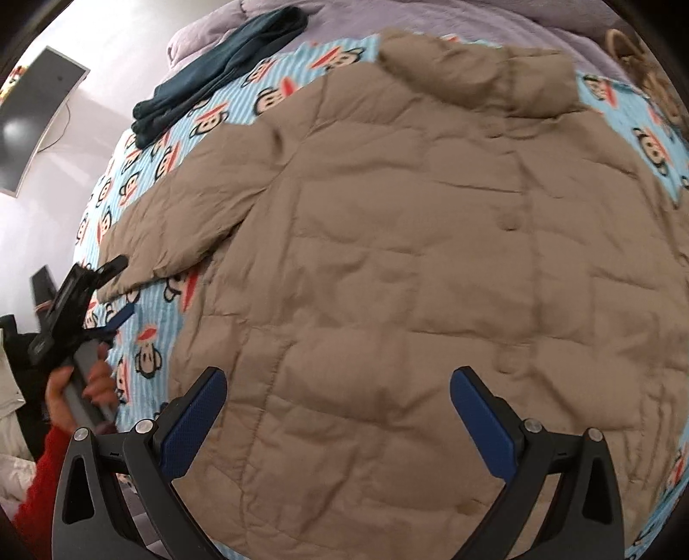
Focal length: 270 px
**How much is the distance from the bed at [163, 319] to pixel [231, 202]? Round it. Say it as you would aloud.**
Seven inches.

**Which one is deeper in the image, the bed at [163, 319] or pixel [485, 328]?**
The bed at [163, 319].

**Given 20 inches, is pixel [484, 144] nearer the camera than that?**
Yes.

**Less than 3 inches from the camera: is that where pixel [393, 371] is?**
No.

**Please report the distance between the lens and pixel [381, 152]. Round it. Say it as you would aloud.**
Eight inches.

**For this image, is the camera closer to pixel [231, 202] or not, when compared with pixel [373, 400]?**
No.

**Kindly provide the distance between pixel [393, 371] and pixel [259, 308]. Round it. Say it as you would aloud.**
Four inches.

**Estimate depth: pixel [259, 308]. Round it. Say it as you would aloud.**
Eight inches.

